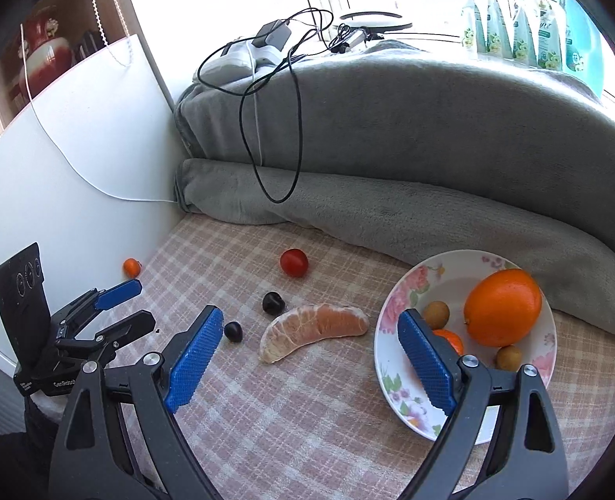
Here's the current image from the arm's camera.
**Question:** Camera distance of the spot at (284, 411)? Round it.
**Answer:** 19 cm

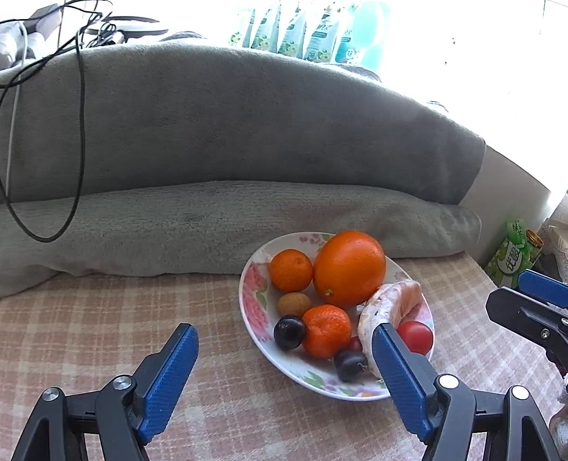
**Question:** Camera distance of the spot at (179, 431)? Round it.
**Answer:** 13 cm

